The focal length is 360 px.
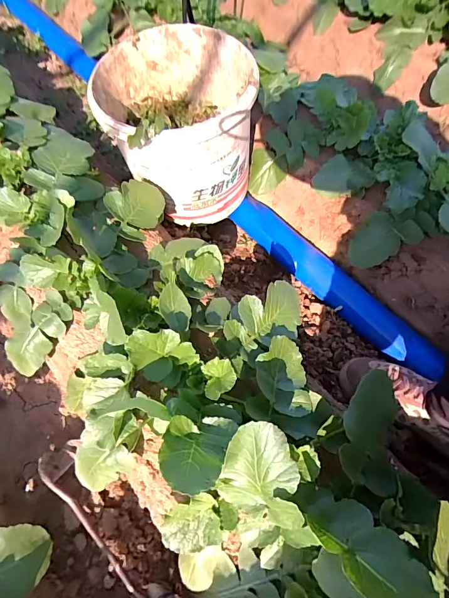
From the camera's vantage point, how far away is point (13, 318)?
58.0 centimetres

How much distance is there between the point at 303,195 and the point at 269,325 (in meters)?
0.342

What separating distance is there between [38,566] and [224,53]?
789 millimetres

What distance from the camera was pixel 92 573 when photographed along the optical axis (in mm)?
509

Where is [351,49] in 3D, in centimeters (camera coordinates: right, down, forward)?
(31.4, -61.9, 88.6)

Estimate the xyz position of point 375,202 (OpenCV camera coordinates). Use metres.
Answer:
(0.277, -0.178, 0.658)

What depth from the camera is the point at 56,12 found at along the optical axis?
3.327ft

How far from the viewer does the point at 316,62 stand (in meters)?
0.943

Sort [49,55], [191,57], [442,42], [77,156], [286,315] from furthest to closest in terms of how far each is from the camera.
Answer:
[49,55]
[442,42]
[191,57]
[77,156]
[286,315]

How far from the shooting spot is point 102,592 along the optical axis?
0.500 m

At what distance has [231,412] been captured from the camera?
16.21 inches

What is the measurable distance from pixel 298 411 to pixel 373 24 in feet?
2.983

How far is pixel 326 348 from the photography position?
0.615 m

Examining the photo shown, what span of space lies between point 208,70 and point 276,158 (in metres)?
0.201

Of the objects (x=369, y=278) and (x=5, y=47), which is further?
(x=5, y=47)

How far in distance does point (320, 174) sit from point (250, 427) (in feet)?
1.565

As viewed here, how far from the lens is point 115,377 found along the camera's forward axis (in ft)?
1.490

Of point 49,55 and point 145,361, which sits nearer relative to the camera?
point 145,361

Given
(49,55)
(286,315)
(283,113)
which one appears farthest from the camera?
(49,55)

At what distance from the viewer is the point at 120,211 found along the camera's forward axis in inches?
21.72

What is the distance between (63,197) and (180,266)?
0.182 meters

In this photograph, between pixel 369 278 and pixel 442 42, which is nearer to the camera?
pixel 369 278

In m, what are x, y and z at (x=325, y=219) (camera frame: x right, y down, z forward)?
(0.199, -0.157, 0.702)
